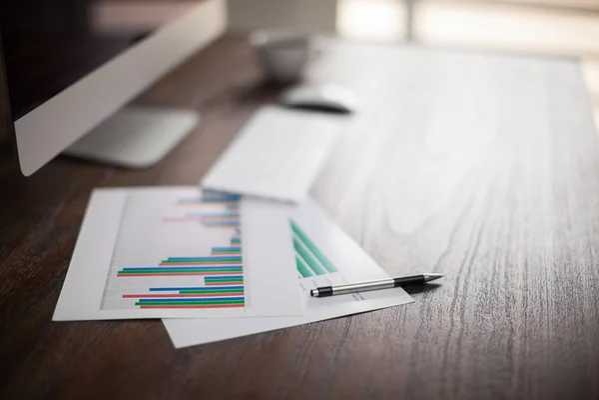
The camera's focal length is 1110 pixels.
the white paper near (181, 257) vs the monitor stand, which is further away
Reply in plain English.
Looking at the white paper near (181, 257) and the monitor stand, the one further back is the monitor stand.
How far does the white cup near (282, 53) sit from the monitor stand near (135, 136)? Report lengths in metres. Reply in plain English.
The Euclidean distance from the monitor stand near (135, 136) to the white cup near (282, 53) measures 0.28 meters.
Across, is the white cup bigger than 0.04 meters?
yes
